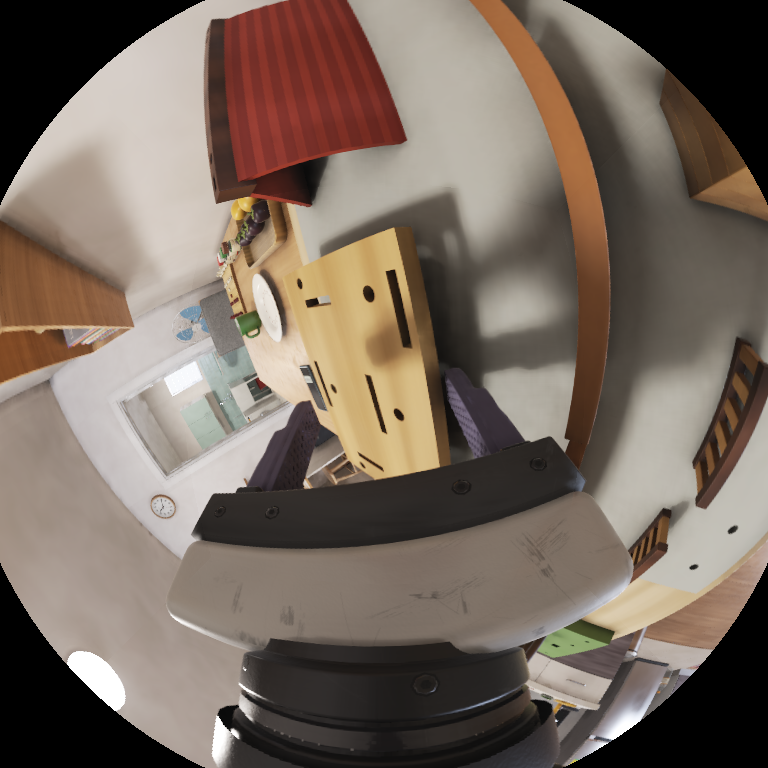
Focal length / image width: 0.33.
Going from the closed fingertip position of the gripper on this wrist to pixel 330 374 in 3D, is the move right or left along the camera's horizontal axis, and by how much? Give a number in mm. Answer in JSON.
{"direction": "left", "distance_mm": 44}

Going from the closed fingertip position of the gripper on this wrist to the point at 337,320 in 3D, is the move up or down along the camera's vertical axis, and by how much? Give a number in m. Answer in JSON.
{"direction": "up", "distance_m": 0.053}

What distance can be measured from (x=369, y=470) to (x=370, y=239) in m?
0.23

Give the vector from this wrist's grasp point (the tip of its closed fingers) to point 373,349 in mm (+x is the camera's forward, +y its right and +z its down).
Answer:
(3, -4, -30)

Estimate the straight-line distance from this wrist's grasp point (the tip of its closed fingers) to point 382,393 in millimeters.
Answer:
19

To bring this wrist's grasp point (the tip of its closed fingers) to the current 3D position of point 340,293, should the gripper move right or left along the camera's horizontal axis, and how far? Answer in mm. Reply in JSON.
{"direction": "left", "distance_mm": 25}

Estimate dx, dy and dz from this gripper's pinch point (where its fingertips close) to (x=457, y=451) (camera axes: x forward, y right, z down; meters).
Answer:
(0.055, 0.066, 0.048)

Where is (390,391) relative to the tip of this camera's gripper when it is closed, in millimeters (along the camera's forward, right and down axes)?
(11, 7, -4)

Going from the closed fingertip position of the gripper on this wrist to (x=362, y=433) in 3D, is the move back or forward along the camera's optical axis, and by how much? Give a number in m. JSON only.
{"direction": "forward", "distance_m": 0.077}

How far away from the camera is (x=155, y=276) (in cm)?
85.5

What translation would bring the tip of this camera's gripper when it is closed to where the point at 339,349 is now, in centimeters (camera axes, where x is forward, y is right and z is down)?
(3.5, -3.0, -3.5)

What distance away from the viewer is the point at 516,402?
0.14m

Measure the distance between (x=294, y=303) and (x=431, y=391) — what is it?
15.1 cm

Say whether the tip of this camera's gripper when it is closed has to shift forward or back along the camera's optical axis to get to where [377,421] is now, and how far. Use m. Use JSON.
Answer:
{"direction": "forward", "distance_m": 0.043}

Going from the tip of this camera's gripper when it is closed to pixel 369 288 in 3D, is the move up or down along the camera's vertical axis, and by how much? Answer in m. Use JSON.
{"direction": "up", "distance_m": 0.064}

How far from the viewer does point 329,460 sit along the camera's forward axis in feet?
7.97

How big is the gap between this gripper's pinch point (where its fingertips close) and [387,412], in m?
0.03

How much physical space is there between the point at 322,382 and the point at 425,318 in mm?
152

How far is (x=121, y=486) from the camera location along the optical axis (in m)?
1.42

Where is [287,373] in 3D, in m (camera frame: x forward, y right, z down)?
(0.868, -0.345, -0.038)
